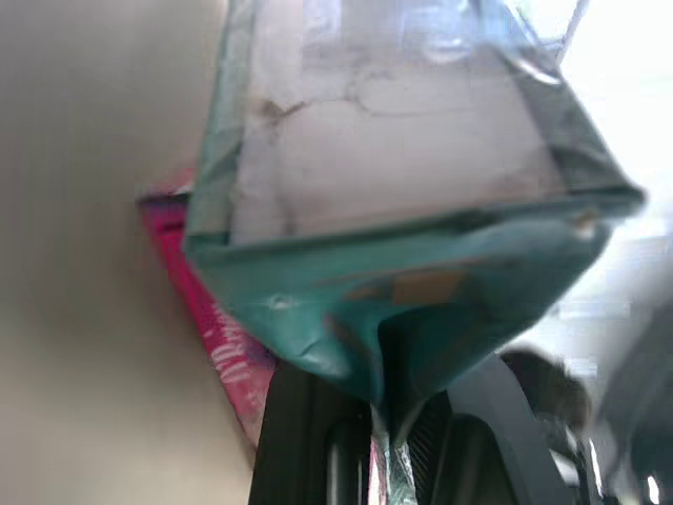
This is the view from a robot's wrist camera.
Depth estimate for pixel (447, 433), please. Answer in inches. I'd estimate 2.4 inches.
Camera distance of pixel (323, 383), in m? Close to 0.062 meters.
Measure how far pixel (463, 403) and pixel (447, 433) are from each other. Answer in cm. Approximately 0.6 centimeters.
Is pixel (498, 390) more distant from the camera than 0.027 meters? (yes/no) Yes
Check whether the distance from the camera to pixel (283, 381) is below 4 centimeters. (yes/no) No
